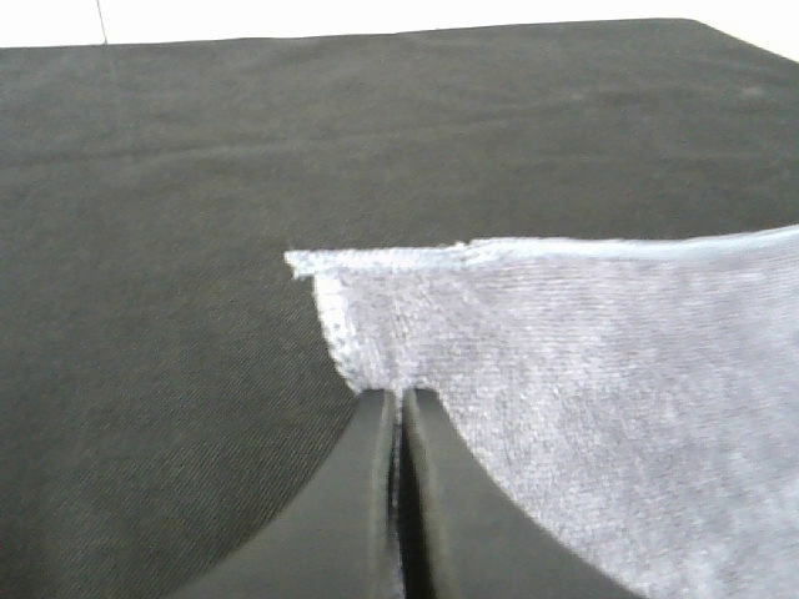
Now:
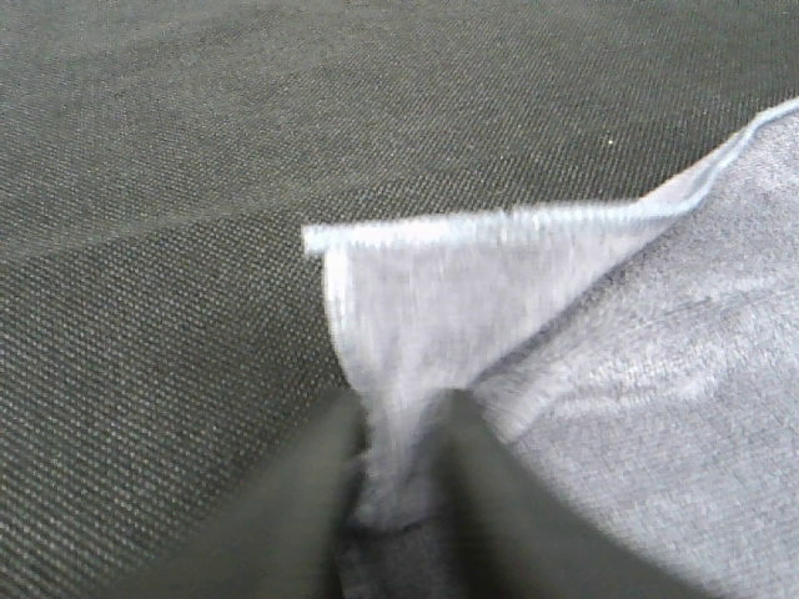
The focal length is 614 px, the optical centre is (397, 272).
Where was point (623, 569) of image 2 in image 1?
on the gripper
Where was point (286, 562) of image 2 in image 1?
on the gripper
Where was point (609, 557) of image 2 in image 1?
on the gripper
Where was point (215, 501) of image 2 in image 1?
on the gripper
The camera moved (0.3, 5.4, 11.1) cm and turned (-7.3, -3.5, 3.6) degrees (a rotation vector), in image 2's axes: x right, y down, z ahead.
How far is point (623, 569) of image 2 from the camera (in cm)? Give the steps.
Same point in image 1: it moves with the camera, so can't triangulate
Depth ≈ 6.5 cm
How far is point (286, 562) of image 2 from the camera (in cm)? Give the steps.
Same point in image 1: it moves with the camera, so can't triangulate
Depth ≈ 7.6 cm
